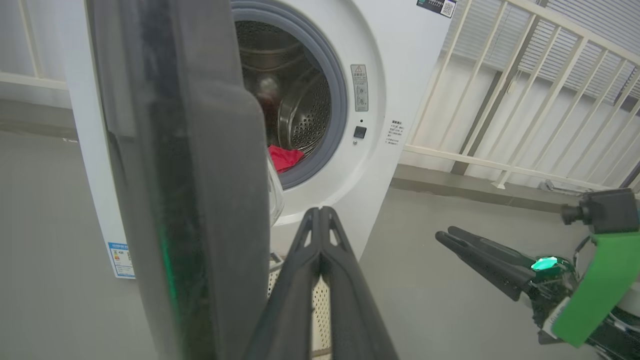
1. Could you tell me how far apart the washing machine at (395, 75) and the white railing at (525, 100) really are? I need it in centimeters.
Looks like 151cm.
2. Less than 250cm between the lens and the white railing at (525, 100)? True or false?
true
3. Could you check if point (424, 321) is closer to the camera than 60cm? True or false?
false
4. distance from camera to the washing machine at (395, 75)? I need it in centimeters.
Depth: 43cm.
5. nearer the camera? point (529, 166) or point (397, 121)
Point (397, 121) sits closer.
6. What is the depth value of point (529, 150)? I need it in centimeters.
It's about 158cm away.
